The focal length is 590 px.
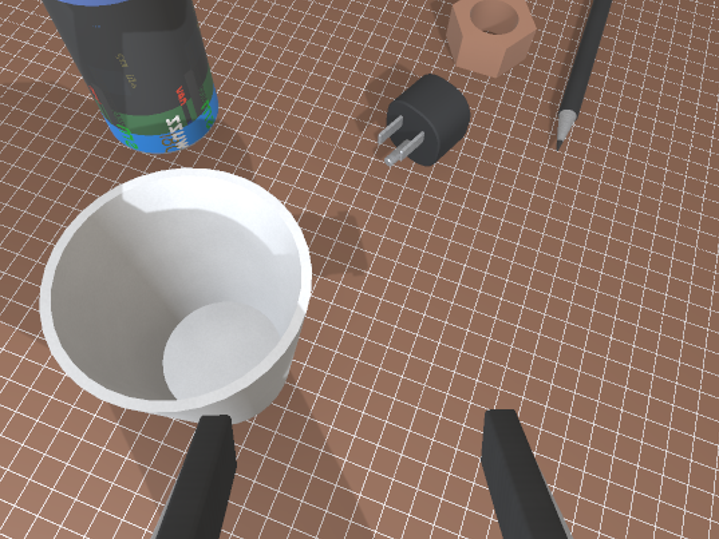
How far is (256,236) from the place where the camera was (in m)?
0.20

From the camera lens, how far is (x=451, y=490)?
0.730 ft

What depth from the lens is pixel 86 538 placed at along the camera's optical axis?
21.1 centimetres

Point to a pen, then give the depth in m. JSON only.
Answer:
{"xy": [585, 59], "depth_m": 0.306}

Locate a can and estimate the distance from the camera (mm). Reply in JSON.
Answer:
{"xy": [131, 40], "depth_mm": 218}

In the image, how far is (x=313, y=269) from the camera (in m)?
0.26

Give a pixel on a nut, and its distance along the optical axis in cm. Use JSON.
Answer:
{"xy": [490, 19], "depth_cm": 31.8}

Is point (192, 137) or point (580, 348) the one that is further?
point (192, 137)

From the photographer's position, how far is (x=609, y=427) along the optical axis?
235 mm

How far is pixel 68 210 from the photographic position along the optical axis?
0.27 m

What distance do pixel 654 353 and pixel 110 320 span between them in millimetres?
214

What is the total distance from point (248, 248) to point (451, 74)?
0.537 feet

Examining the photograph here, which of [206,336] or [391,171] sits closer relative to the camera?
[206,336]

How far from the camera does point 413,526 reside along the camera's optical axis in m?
0.22

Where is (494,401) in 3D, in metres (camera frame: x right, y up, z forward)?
(0.054, -0.053, 0.238)

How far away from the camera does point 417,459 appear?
0.23 m

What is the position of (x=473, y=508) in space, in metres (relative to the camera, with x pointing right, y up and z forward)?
(0.042, -0.089, 0.220)

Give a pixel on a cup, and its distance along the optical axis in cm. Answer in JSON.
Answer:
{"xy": [180, 296], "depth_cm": 23.2}

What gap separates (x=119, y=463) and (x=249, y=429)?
0.05m

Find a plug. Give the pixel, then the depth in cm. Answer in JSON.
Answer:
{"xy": [426, 121], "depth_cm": 25.6}

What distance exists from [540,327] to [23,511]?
0.21m

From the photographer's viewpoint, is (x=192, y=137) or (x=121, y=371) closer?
(x=121, y=371)
